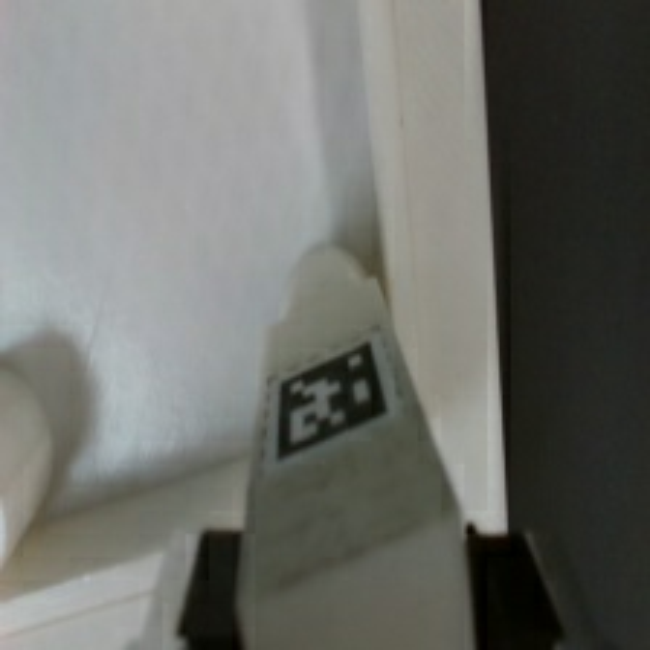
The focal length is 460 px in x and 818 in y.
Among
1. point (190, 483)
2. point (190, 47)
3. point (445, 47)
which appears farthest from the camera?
point (190, 483)

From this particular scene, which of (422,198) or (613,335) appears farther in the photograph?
(613,335)

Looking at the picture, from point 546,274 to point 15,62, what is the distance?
0.171 metres

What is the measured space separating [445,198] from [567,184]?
0.179 ft

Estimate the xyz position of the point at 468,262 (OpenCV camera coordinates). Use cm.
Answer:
(3.7, -0.9, 12.1)

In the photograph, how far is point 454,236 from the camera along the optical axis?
0.120 metres

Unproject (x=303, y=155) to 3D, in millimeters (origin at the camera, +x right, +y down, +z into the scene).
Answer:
(-8, -29, 143)

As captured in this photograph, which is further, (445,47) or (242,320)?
(242,320)

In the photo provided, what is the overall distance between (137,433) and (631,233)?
16.9 centimetres

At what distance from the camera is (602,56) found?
14.0cm

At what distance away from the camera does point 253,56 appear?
0.453 feet

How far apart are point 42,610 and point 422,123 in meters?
0.141

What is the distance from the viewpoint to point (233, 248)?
0.485 ft

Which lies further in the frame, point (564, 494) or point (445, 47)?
point (564, 494)

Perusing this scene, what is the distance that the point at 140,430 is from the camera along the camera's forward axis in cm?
15.9

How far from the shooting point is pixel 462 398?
5.03 inches

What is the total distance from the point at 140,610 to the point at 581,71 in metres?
0.164

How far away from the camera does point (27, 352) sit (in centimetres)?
15.4

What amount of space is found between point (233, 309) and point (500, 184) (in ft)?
0.293

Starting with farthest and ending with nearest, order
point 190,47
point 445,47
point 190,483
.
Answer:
1. point 190,483
2. point 190,47
3. point 445,47

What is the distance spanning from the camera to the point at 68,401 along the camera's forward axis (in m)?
0.157

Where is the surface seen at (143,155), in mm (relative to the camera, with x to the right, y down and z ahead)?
(-58, -29, 143)

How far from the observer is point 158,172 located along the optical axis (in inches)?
5.66
